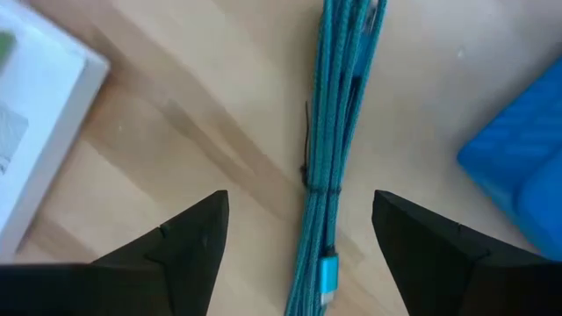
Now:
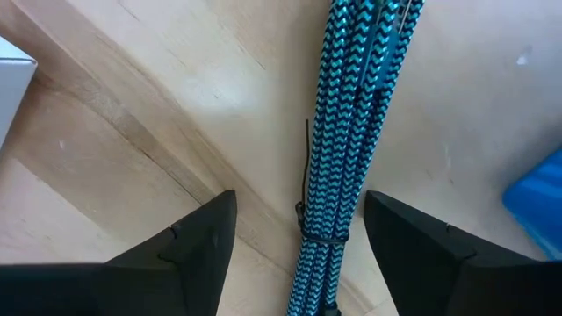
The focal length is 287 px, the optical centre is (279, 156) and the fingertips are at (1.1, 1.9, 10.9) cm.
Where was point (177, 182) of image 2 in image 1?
[208, 155]
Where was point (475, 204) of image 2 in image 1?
[436, 165]
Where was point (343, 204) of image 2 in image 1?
[336, 163]
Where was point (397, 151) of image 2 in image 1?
[372, 123]
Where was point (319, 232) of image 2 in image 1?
[318, 187]
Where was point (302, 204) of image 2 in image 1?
[304, 166]
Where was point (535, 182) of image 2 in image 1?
[477, 143]
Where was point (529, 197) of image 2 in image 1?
[477, 156]
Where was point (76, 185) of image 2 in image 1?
[130, 160]
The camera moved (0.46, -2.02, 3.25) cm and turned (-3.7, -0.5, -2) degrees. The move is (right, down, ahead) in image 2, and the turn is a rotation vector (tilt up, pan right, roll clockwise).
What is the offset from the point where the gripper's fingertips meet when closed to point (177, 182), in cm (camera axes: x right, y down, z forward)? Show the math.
In image 1: (208, 155)
Lens distortion: small
With the camera's turn undone = (208, 155) rotated by (3.7, 0.5, 2) degrees = (211, 134)
Parallax in y = 134 − 182 = -48 px
Pixels from centre = 134 − 156 = -22 px
Depth = (focal length × move down − pixels from centre × move ahead) / parallax = (287 × (-2.02) − (-22) × 3.25) / (-48) = (-579.74 − (-71.5)) / (-48) = -508.24 / (-48) = 10.6 cm
Right of the camera = (x − centre x) × depth / focal length = (177 − 279) × 10.6 / 287 = -3.8 cm
Down from the camera = (y − centre y) × depth / focal length = (182 − 156) × 10.6 / 287 = 1.0 cm
Offset = (right, down, depth) − fingertips = (-3.8, 1.0, 10.6) − (1.1, 1.9, 10.9) = (-4.9, -0.9, -0.3) cm
Between the fingers? maybe
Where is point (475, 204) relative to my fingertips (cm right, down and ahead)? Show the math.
In image 1: (436, 165)
Lens distortion: small
With the camera's turn undone = (436, 165) rotated by (3.7, 0.5, 2) degrees = (439, 152)
Parallax in y = 152 − 204 = -52 px
Pixels from centre = 152 − 156 = -4 px
Depth = (focal length × move down − pixels from centre × move ahead) / parallax = (287 × (-2.02) − (-4) × 3.25) / (-52) = (-579.74 − (-13)) / (-52) = -566.74 / (-52) = 10.9 cm
Right of the camera = (x − centre x) × depth / focal length = (475 − 279) × 10.9 / 287 = 7.4 cm
Down from the camera = (y − centre y) × depth / focal length = (204 − 156) × 10.9 / 287 = 1.8 cm
Offset = (right, down, depth) − fingertips = (7.4, 1.8, 10.9) − (1.1, 1.9, 10.9) = (6.3, -0.1, 0.0) cm
Between the fingers? no
